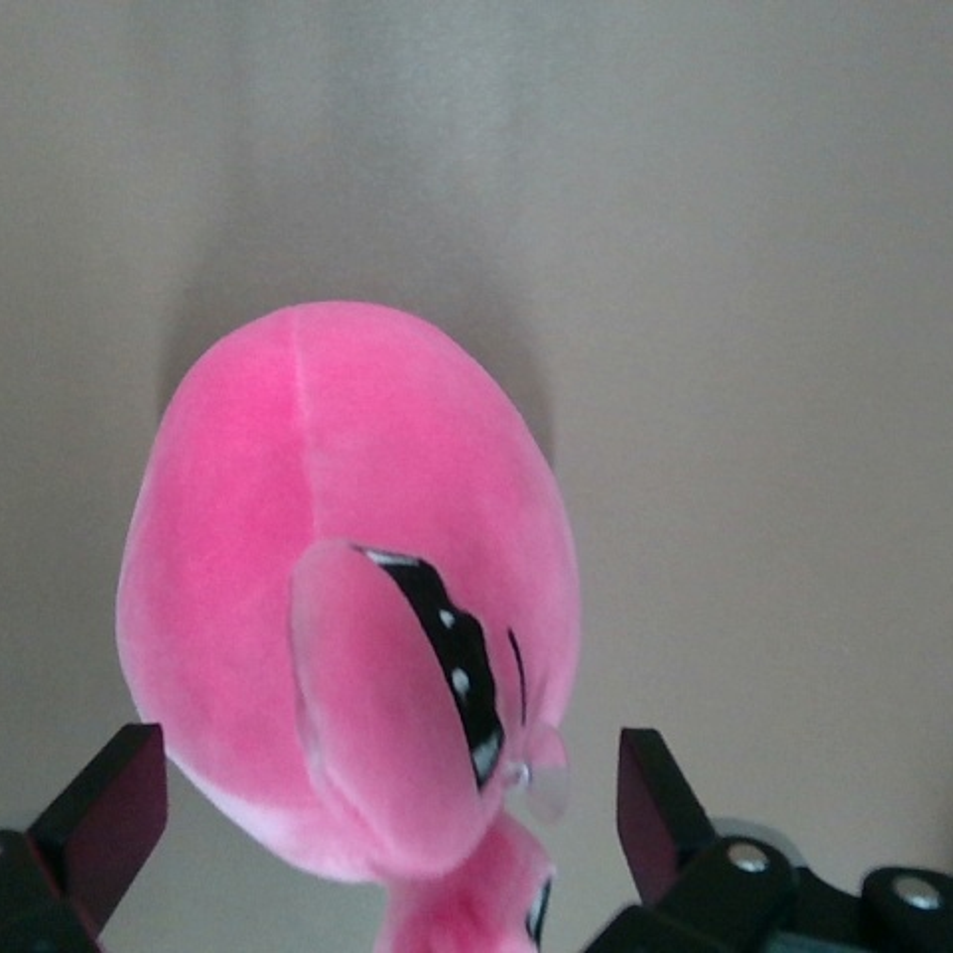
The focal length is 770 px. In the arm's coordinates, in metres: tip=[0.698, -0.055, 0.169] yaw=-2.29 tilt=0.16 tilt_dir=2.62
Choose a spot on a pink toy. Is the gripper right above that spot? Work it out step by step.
Pink toy: at (350, 576)
Going straight down, the gripper lands at: (394, 775)
Error right in the picture ≈ -0.009 m
Error up in the picture ≈ 0.037 m
Picture right, in the arm's axes = (cos(yaw), sin(yaw)) = (cos(-2.29), sin(-2.29)) = (-0.659, -0.752)
Picture up, in the arm's axes = (-sin(yaw), cos(yaw)) = (0.752, -0.659)
Move = error right × picture right + error up × picture up = -0.009 × (-0.659, -0.752) + 0.037 × (0.752, -0.659) = (0.034, -0.018) m
Goal = tip + move = (0.698, -0.055) + (0.034, -0.018) = (0.732, -0.073) m
Length of the move = √(0.034² + (-0.018)²) = 0.038 m
Lined up (within 0.02 m)? 0.038 ≥ 0.02, so no
